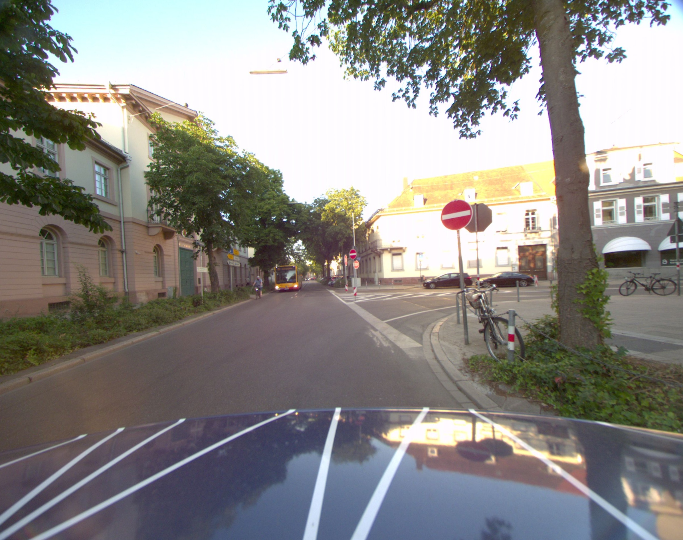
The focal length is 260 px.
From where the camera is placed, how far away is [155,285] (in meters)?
18.8

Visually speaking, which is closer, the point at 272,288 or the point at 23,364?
the point at 23,364

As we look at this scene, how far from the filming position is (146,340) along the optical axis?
24.8 ft

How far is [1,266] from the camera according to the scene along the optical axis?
984 cm

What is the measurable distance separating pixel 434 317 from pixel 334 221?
28180mm

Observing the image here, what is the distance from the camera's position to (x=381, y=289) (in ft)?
87.0

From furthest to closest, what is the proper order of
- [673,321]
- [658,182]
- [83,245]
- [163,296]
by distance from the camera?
1. [658,182]
2. [163,296]
3. [83,245]
4. [673,321]

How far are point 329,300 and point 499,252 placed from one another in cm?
2077

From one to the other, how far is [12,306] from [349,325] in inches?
521

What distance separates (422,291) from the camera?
72.7 ft

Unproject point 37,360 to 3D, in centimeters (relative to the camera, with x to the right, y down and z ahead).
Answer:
(-625, 186, 523)

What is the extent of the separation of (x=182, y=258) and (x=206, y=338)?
65.0 ft

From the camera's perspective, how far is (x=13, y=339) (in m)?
6.11

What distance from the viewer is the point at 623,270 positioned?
24455 millimetres

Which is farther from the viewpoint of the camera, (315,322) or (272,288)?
(272,288)

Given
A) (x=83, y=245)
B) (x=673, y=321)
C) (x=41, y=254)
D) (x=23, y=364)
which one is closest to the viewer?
(x=23, y=364)

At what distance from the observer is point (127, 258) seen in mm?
16233

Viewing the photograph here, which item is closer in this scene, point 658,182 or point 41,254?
point 41,254

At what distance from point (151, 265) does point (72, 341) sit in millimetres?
13397

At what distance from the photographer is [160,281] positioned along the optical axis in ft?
63.5

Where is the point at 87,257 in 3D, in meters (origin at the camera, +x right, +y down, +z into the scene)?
(-13.44, -0.63, 13.65)

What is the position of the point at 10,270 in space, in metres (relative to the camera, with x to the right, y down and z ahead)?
(-13.02, 0.02, 10.11)

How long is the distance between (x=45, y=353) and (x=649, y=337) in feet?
38.9
